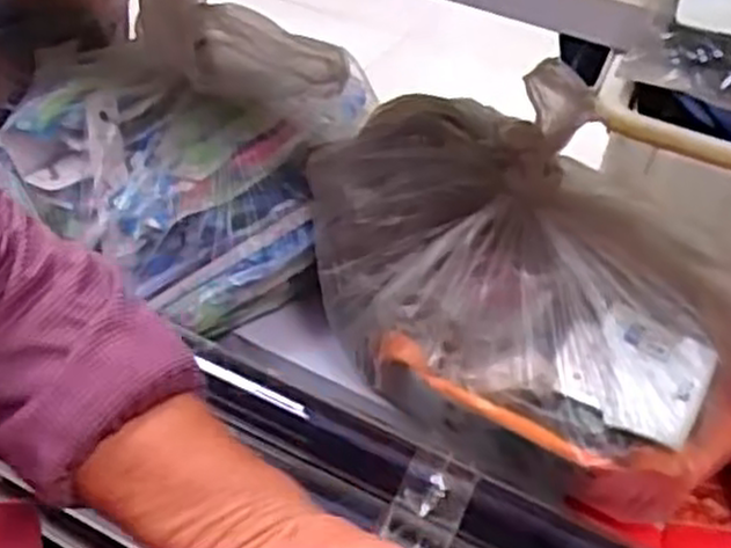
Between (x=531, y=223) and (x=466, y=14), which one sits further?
(x=466, y=14)

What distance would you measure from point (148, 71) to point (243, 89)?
0.10 m

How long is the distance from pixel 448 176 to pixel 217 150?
0.25 meters

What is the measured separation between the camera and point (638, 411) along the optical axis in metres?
0.66

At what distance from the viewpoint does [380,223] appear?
0.80 meters

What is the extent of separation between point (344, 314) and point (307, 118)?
0.23 m

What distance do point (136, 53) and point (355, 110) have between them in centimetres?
25.8

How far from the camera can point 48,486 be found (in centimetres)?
34.6

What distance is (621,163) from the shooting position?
884mm

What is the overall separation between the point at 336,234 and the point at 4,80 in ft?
1.60

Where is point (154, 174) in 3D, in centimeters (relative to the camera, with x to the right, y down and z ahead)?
(-20.6, -9.7, 84.8)

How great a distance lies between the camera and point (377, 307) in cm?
80.4

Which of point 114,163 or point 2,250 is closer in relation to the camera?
point 2,250

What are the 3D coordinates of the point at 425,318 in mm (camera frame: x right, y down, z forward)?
(52, 38, 757)

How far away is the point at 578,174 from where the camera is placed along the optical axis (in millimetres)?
861

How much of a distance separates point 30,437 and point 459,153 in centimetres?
51.4

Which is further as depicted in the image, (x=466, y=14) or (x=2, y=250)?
(x=466, y=14)

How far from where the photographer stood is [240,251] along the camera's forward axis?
0.84m

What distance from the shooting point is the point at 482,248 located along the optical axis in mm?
763

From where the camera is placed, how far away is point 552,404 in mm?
694

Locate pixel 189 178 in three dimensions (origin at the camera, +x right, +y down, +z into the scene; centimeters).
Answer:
(-17.2, -9.3, 84.7)

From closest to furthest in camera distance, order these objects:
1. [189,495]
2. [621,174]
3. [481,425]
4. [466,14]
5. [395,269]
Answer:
[189,495]
[481,425]
[395,269]
[621,174]
[466,14]

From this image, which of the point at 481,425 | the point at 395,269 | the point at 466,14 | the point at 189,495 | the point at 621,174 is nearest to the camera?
the point at 189,495
